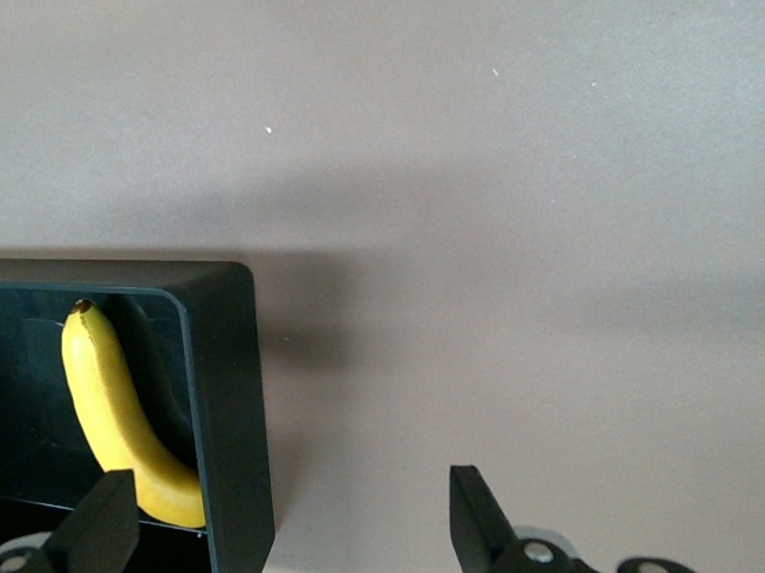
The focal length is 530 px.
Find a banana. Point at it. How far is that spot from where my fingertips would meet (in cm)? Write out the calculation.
Where the fingertips would meet: pixel (293, 477), depth ≈ 16.4 cm
Banana: pixel (120, 433), depth ≈ 36.8 cm
Ahead = object depth - fingertip depth = 36.8 - 16.4 = 20.4 cm
Right of the fingertips ≈ -13.5 cm
Down from the fingertips ≈ 4.4 cm
Total distance = sqrt(ahead^2 + right^2 + down^2) = sqrt(20.4^2 + (-13.5)^2 + 4.4^2) = 24.9 cm
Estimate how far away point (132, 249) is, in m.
0.372
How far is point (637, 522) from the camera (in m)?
0.323
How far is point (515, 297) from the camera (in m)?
0.309
